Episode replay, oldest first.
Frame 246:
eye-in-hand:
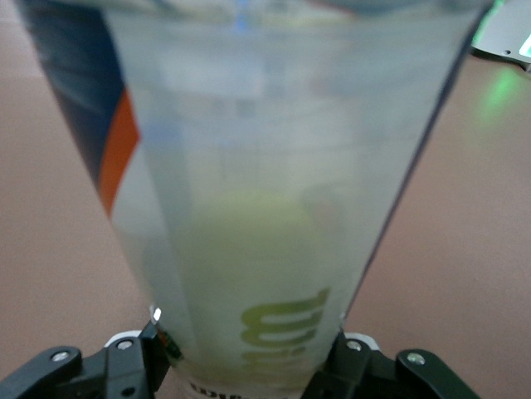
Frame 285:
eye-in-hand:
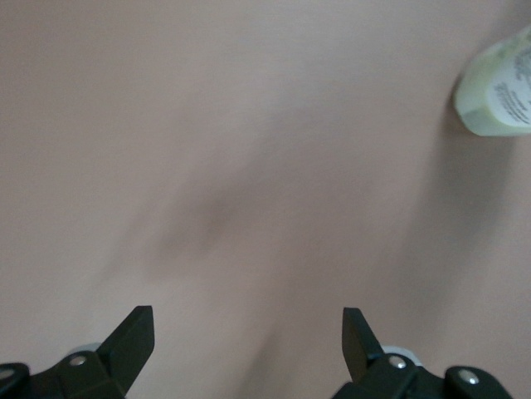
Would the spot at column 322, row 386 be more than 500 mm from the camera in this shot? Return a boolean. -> False
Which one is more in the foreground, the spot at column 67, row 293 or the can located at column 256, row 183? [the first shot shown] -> The can located at column 256, row 183.
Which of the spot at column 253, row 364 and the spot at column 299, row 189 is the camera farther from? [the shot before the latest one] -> The spot at column 253, row 364.
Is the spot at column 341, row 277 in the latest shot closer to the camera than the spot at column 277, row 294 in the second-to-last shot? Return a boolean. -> False
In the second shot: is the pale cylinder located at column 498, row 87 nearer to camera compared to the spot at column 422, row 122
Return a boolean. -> True
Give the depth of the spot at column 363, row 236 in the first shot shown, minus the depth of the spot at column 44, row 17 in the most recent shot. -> -110 mm.
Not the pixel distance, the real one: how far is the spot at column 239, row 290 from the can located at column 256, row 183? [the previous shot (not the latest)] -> 30 mm.
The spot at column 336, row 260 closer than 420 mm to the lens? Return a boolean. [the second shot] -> True
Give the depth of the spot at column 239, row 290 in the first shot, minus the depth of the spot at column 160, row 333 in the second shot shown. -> -145 mm.
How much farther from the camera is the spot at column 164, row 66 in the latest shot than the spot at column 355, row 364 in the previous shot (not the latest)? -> 132 mm.
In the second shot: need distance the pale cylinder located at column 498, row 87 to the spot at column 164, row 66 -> 244 mm.
